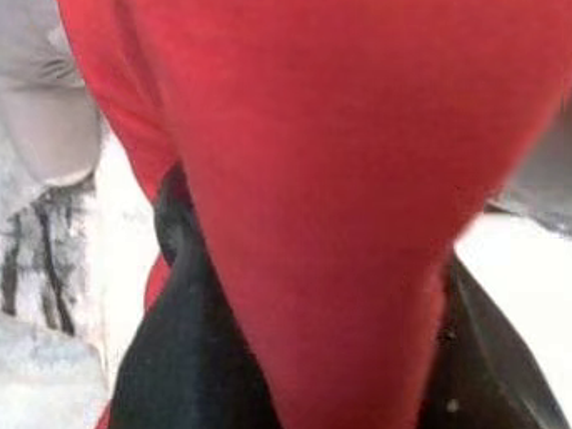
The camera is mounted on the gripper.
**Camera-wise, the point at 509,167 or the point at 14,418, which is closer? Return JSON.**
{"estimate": "point at 509,167"}

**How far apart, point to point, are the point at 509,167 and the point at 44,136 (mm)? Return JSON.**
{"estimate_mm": 698}

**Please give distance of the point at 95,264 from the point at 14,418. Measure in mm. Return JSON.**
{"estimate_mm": 207}

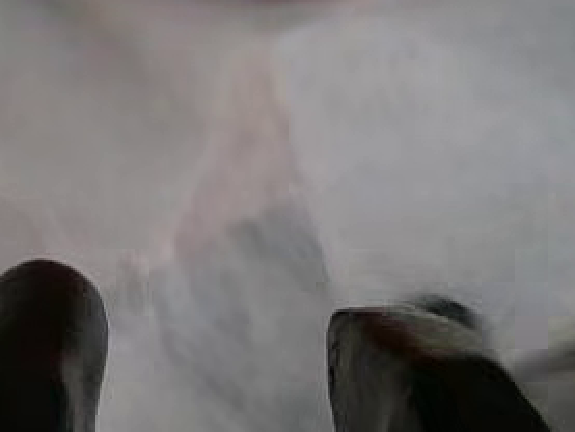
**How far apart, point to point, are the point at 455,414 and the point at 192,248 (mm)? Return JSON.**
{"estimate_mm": 571}

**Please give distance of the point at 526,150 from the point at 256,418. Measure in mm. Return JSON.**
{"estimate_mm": 275}

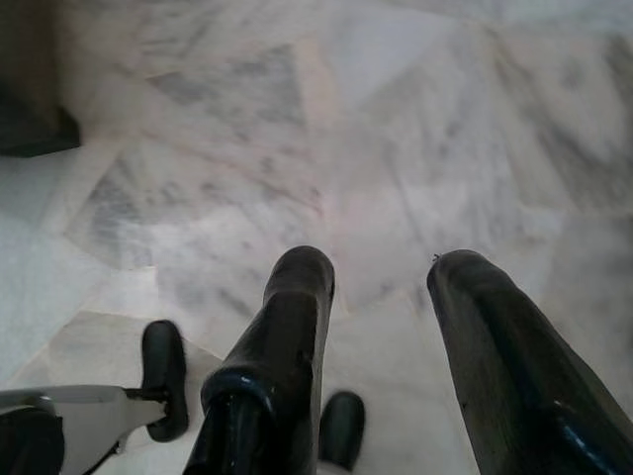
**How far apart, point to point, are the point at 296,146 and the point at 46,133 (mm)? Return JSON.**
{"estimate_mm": 432}

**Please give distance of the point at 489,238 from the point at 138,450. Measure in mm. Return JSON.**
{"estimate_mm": 673}

